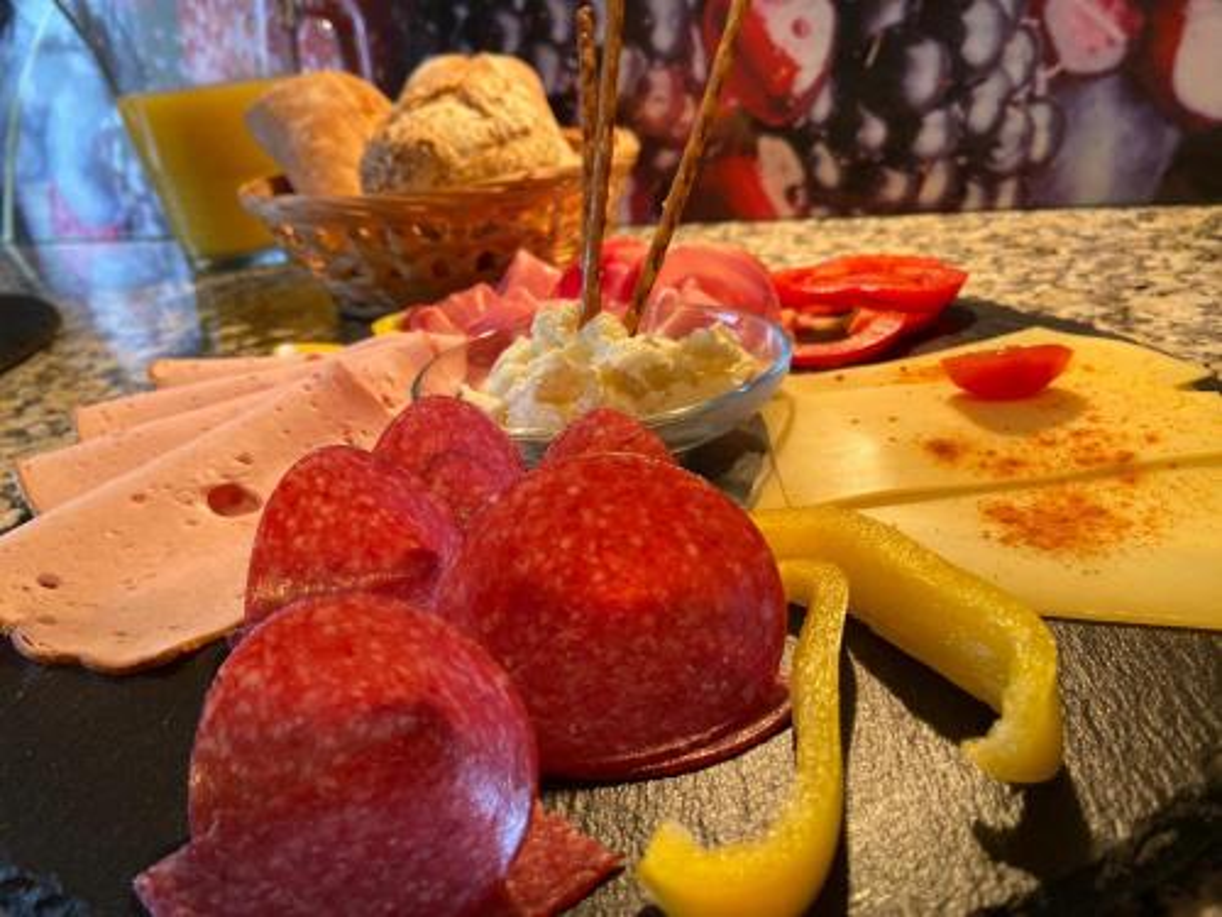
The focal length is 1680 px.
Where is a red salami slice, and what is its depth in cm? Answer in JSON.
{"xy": [621, 610], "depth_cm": 32.8}
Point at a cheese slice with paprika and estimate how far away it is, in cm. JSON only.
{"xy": [1079, 368], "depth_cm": 47.1}
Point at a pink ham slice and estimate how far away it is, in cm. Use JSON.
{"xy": [360, 360], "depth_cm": 48.7}
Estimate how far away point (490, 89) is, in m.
0.595
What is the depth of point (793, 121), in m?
0.711
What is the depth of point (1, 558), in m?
0.415
